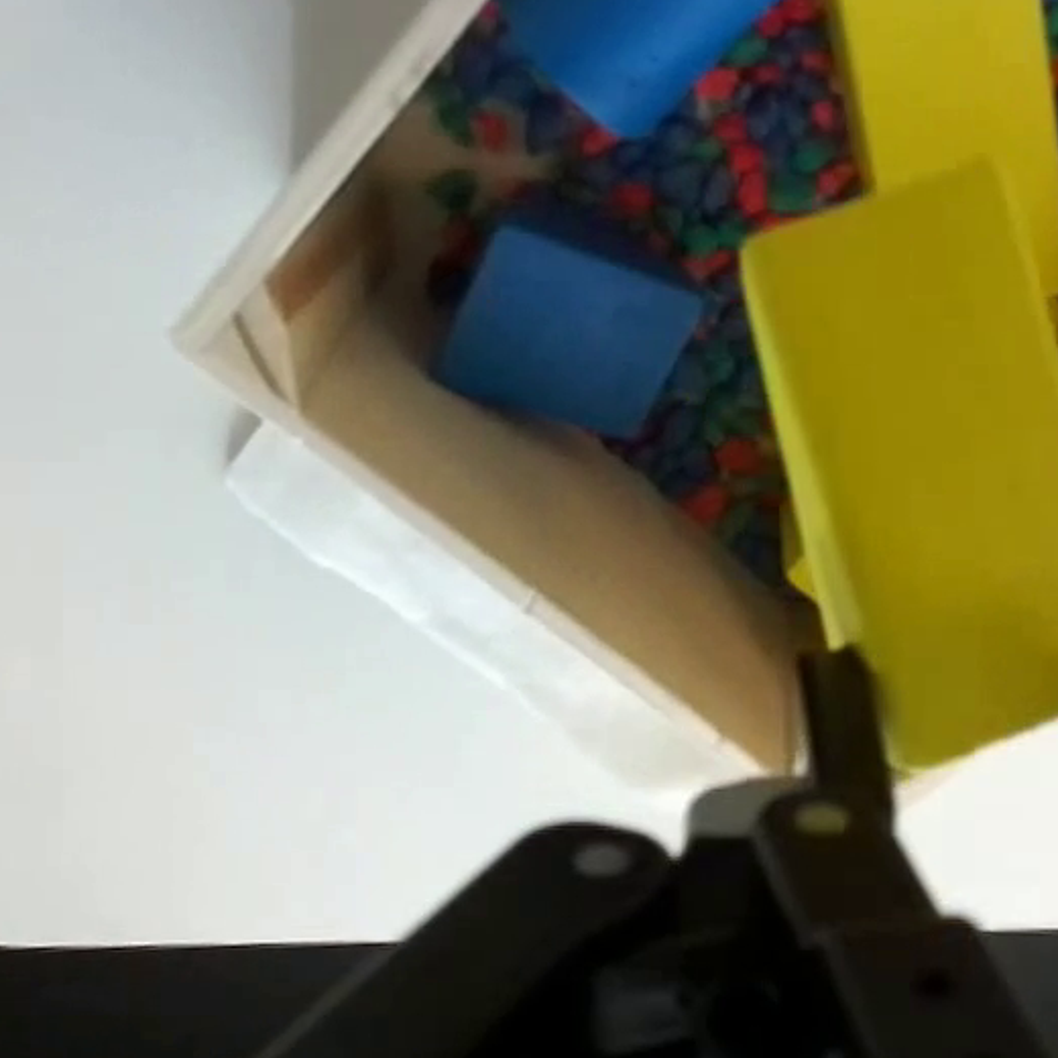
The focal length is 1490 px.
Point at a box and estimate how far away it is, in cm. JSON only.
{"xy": [475, 509], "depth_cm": 23.3}
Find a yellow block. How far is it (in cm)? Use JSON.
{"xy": [971, 595], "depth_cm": 16.4}
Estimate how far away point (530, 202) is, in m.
0.249
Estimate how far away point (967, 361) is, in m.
0.165
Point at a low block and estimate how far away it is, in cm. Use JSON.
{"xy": [574, 320], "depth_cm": 24.9}
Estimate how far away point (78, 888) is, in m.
0.347
